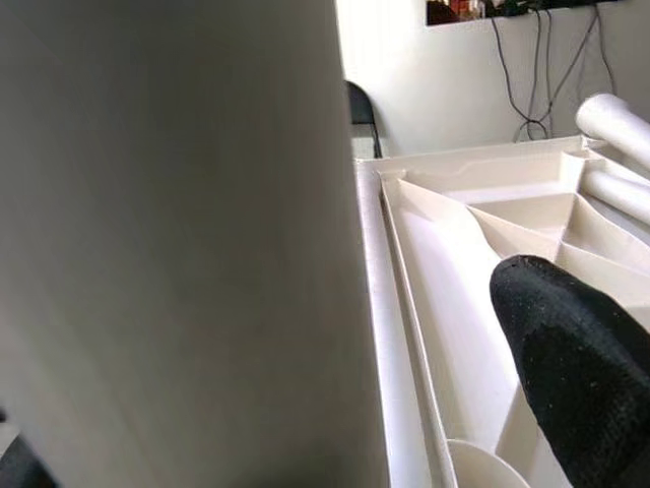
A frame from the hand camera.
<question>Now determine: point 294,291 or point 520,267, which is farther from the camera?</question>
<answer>Point 520,267.</answer>
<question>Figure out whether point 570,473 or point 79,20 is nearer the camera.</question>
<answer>Point 79,20.</answer>
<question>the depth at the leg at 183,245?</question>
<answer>About 5.3 cm.</answer>
